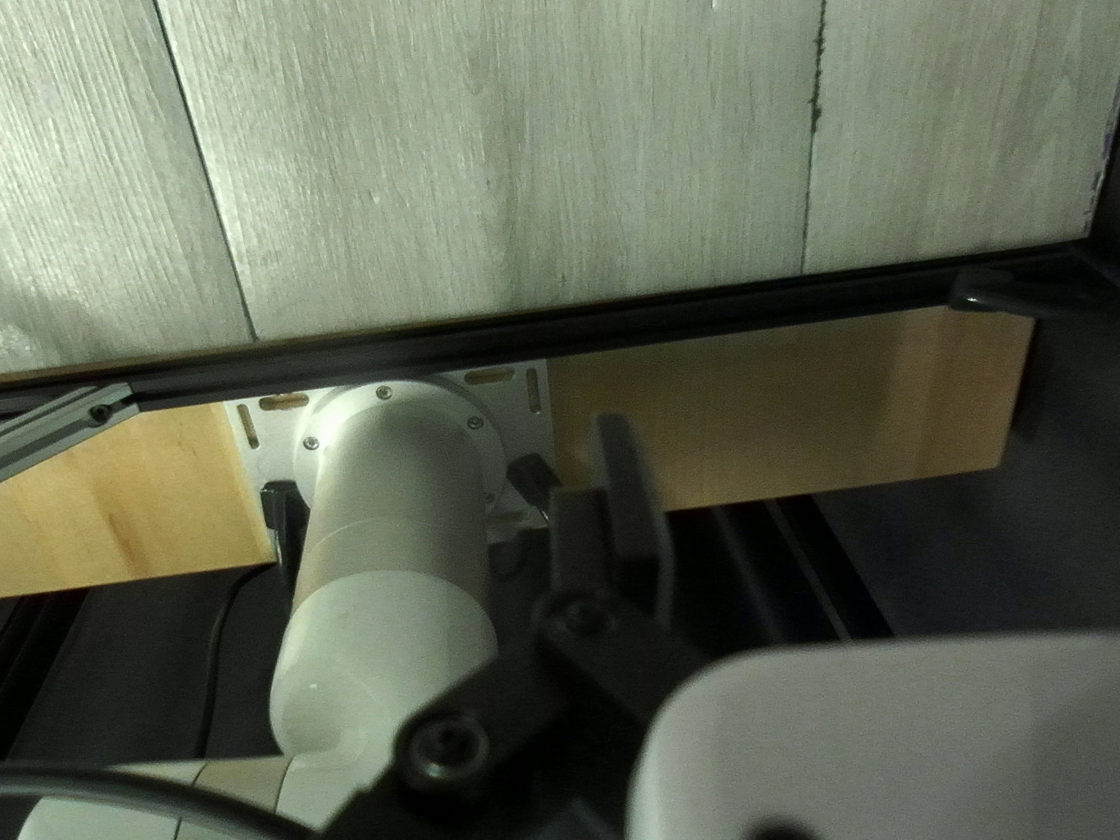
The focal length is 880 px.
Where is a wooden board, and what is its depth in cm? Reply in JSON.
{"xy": [862, 401], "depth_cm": 53.9}
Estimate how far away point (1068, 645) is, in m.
0.08
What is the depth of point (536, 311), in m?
0.49
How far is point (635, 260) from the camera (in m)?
0.48
